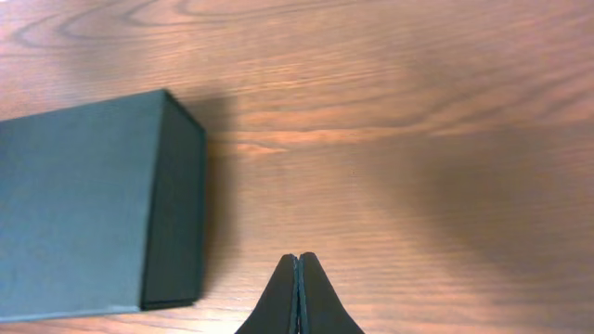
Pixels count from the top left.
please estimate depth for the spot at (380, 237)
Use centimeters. 26.6 cm
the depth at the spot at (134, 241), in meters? 0.213 m
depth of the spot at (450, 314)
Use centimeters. 23.6 cm
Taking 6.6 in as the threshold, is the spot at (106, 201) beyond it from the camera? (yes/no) yes
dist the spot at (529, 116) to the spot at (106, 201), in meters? 0.376 m
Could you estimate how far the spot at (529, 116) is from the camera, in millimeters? 280 mm
